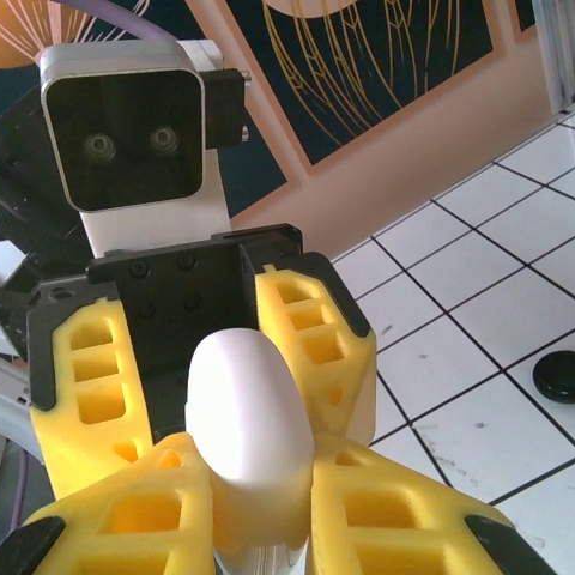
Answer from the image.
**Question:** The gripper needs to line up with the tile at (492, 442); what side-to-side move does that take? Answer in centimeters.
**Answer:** 20.3cm right

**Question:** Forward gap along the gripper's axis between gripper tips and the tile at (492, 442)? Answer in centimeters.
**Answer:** ~23.4cm

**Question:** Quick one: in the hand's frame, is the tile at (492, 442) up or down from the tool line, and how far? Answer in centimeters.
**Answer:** 22.1cm down

